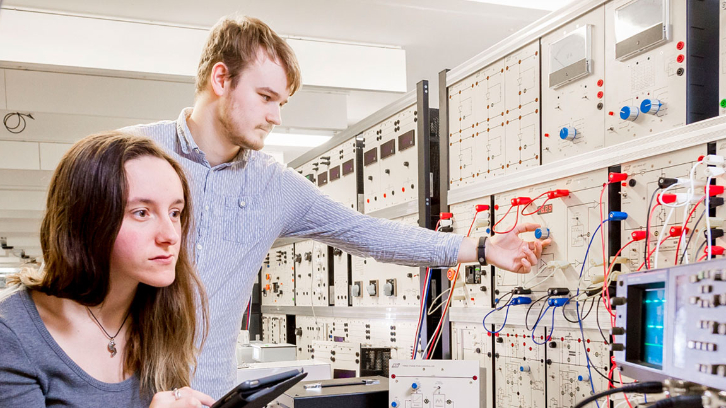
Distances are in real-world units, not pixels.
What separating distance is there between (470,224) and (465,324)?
37 cm

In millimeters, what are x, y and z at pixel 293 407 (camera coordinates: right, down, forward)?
(-202, 589, 1748)

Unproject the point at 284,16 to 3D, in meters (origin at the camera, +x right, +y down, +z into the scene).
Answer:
(-0.63, -1.46, 4.90)

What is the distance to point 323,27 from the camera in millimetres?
5134

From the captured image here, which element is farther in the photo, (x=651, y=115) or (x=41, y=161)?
(x=41, y=161)

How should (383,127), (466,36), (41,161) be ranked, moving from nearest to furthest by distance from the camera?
(383,127)
(466,36)
(41,161)

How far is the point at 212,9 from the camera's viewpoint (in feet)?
15.3

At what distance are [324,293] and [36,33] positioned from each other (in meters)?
2.83

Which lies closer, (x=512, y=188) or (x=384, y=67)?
(x=512, y=188)

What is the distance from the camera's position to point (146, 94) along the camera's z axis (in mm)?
5273

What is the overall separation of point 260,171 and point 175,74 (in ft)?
10.1

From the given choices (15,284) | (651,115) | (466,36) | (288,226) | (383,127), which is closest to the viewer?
(15,284)

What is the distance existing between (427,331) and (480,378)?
0.89 metres

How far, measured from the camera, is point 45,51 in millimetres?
4344

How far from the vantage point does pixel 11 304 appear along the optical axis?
110cm

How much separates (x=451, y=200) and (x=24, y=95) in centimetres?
395

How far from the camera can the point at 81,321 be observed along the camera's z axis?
3.86 ft

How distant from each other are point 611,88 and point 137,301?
1.37 meters

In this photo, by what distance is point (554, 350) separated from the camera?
74.8 inches

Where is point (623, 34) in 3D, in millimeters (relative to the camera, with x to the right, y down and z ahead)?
(690, -450, 1765)

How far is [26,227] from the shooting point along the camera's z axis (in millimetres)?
11409

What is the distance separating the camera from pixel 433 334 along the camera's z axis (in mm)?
2540

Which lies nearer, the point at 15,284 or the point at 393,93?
the point at 15,284
